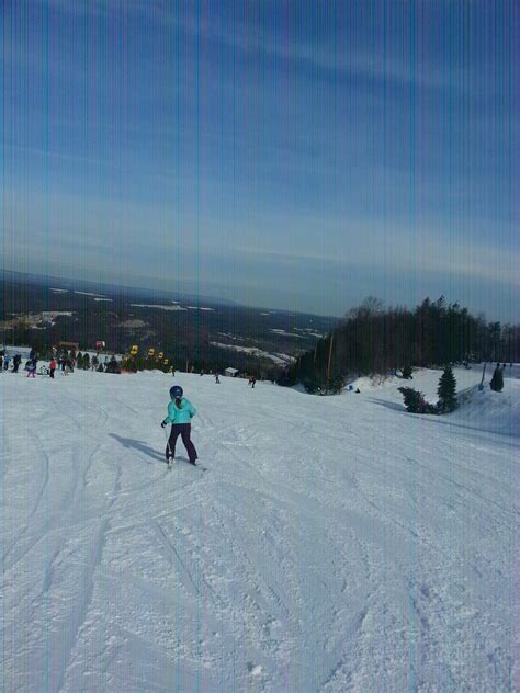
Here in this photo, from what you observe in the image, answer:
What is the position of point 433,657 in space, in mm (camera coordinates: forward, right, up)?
(4223, 1321, -2364)

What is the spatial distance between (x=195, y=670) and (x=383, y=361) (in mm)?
48100

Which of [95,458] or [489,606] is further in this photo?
[95,458]

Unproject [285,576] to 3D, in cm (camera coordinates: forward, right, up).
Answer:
(543, 25, -225)

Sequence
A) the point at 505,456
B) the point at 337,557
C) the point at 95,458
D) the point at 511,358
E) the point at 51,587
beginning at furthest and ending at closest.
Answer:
the point at 511,358 → the point at 505,456 → the point at 95,458 → the point at 337,557 → the point at 51,587

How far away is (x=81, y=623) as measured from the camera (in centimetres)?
435

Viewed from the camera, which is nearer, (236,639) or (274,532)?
(236,639)

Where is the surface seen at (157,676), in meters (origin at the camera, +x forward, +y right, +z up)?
(3.81, -0.70, -2.26)

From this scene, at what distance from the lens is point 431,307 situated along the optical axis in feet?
226

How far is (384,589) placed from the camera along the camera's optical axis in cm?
529

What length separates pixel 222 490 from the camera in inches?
327

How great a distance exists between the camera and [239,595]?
4980 millimetres

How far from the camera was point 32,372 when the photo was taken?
87.1 feet

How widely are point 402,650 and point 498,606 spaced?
1.37 meters

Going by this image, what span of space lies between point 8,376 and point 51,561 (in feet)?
70.4

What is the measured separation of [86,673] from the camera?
378 centimetres

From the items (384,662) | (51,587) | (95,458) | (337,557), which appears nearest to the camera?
(384,662)

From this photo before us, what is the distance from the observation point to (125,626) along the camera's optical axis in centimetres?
436

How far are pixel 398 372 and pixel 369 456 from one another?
4000 centimetres

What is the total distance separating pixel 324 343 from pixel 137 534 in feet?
173

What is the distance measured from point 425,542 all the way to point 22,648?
4.54 metres

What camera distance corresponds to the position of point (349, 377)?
50094 millimetres

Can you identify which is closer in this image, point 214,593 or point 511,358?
point 214,593
